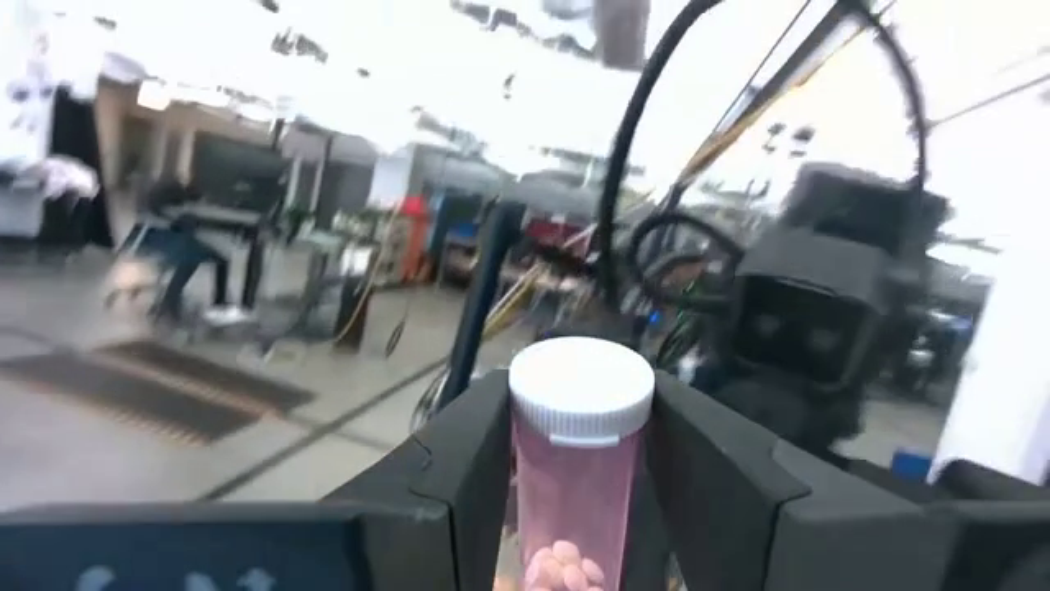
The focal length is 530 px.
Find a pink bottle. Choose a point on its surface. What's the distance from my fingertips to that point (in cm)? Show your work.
Where the fingertips would meet: at (579, 393), depth ≈ 11.0 cm
Pink bottle: at (581, 378), depth ≈ 9.8 cm
Forward = object depth - fingertip depth = 9.8 - 11.0 = -1.2 cm
Right of the fingertips ≈ -0.1 cm
Down from the fingertips ≈ -0.5 cm
Distance = sqrt(forward^2 + right^2 + down^2) = sqrt((-1.2)^2 + (-0.1)^2 + (-0.5)^2) = 1.3 cm
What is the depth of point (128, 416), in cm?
260.5
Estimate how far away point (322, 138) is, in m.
4.587
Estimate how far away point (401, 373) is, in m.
4.128
